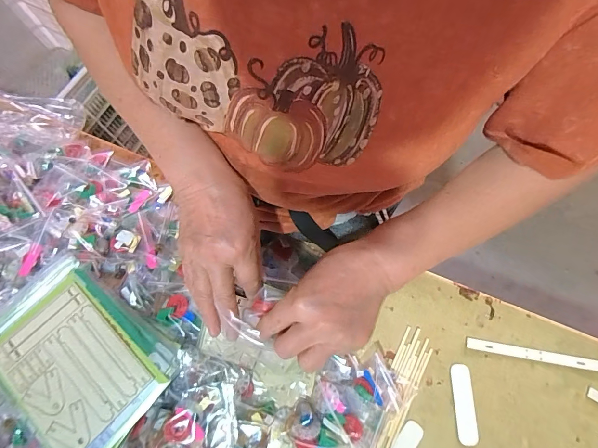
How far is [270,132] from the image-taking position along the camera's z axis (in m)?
0.250

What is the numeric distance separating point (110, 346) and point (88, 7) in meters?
0.387

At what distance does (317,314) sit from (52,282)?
0.409 meters

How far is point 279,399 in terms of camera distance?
0.506 metres

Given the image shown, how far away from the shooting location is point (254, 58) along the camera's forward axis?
0.199 metres

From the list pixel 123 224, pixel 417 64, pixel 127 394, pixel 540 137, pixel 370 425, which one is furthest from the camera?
pixel 123 224

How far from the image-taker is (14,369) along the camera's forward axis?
0.433 m

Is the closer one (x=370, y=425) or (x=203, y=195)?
(x=203, y=195)

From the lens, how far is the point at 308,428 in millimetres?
466

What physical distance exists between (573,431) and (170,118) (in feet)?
2.150

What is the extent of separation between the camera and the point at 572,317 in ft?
3.854

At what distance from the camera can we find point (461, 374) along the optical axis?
49.8 cm

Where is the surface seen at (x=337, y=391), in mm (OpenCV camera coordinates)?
(54, 237, 477)

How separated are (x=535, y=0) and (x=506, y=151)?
0.184 metres

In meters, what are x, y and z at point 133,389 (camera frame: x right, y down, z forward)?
(-0.207, 0.206, 0.425)

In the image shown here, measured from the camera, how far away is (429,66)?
0.193m

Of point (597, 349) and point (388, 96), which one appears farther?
point (597, 349)

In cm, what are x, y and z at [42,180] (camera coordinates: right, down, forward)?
(-44.7, -7.5, 59.0)

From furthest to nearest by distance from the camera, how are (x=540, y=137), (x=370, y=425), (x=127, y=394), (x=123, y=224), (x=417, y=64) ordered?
(x=123, y=224), (x=370, y=425), (x=127, y=394), (x=540, y=137), (x=417, y=64)

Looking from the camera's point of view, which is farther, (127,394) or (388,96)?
(127,394)

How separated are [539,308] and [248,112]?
134.8 cm

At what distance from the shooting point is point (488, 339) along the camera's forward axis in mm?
514

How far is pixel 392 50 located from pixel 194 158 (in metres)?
0.189
